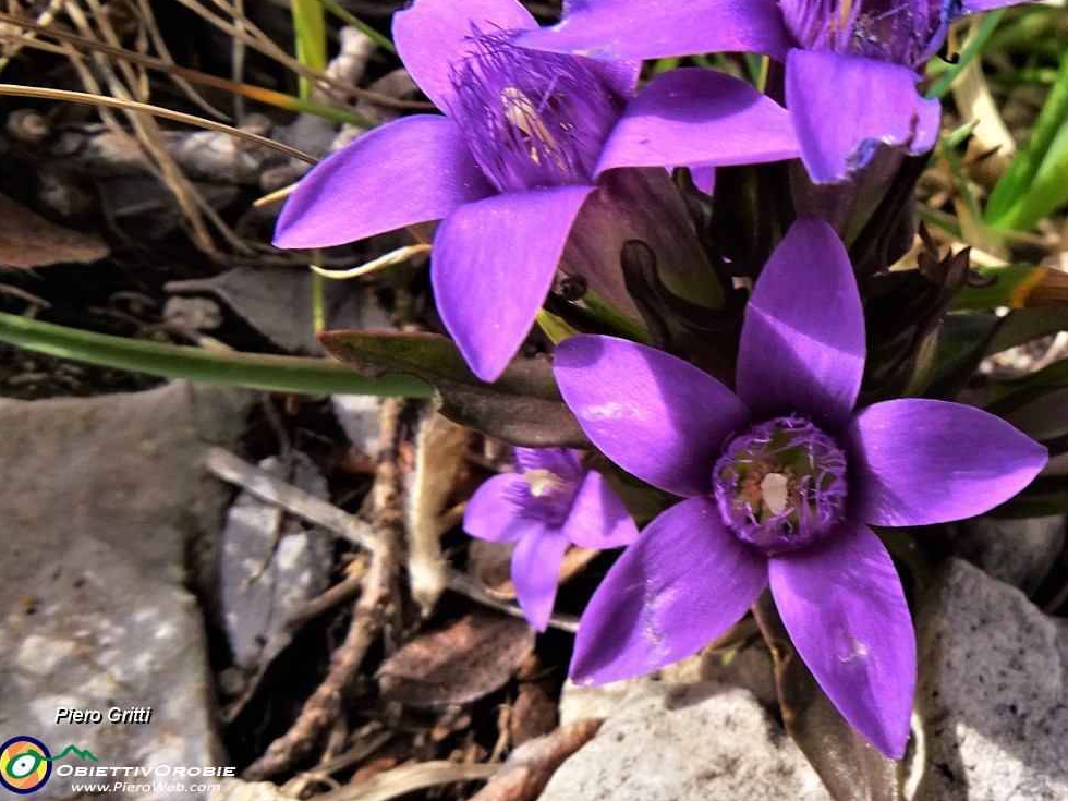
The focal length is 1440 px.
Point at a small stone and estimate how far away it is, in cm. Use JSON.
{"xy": [271, 566], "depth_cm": 10.3}
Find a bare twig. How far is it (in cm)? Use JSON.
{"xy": [363, 609], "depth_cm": 10.1}
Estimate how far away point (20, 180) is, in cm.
10.7
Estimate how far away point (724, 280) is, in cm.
8.6
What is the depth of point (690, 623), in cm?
7.7
